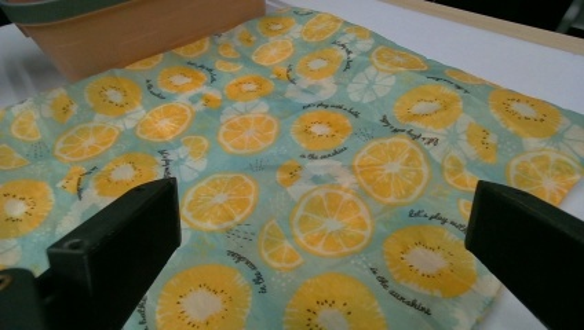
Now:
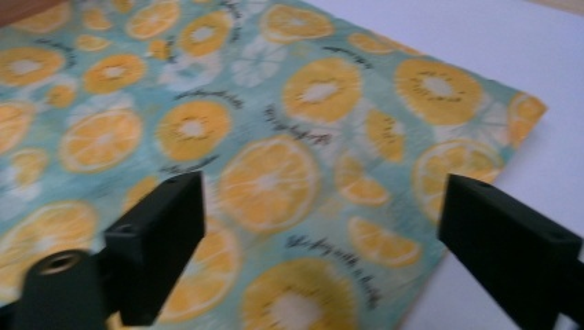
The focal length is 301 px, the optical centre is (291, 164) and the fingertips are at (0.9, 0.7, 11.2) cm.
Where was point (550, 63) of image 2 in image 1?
out of view
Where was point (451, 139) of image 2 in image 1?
[537, 149]
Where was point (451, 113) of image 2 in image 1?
[536, 129]
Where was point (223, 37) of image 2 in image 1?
[336, 67]
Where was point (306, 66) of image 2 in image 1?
[413, 89]
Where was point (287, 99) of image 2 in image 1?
[398, 112]
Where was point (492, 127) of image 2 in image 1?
[572, 142]
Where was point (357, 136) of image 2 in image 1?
[460, 141]
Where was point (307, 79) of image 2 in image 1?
[415, 98]
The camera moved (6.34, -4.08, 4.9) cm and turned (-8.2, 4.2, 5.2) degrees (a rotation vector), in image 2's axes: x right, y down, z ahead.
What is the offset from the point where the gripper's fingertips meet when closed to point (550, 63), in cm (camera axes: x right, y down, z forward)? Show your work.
Match in image 1: out of view, so can't triangulate
Depth by eye ≈ 20.1 cm
Right of the camera ≈ 17.5 cm
Down from the camera ≈ -6.8 cm
From the fingertips = (right, down, depth) - fingertips = (17.5, -6.8, 20.1) - (0.9, 0.7, 11.2) = (16.6, -7.5, 8.9) cm
Would closing now pinch that exact spot? no
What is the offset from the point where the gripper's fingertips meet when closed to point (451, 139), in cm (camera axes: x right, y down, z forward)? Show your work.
Match in image 1: (537, 149)
Lens distortion: small
Without the rotation = (537, 149) rotated by (8.2, -4.2, -5.2) degrees = (503, 87)
Shift in x = 503 - 451 = 52 px
Pixels from centre = 503 - 291 = 212 px
Depth = (focal length * move right - pixels from centre * move ahead) / shift = (301 * 6.34 - 212 * 4.9) / 52 = (1908.34 - 1038.8) / 52 = 869.54 / 52 = 16.7 cm
Right of the camera = (x - centre x) * depth / focal length = (451 - 291) * 16.7 / 301 = 8.9 cm
Down from the camera = (y - centre y) * depth / focal length = (139 - 164) * 16.7 / 301 = -1.4 cm
From the fingertips = (right, down, depth) - fingertips = (8.9, -1.4, 16.7) - (0.9, 0.7, 11.2) = (8.0, -2.1, 5.5) cm
Would closing now pinch that exact spot? no
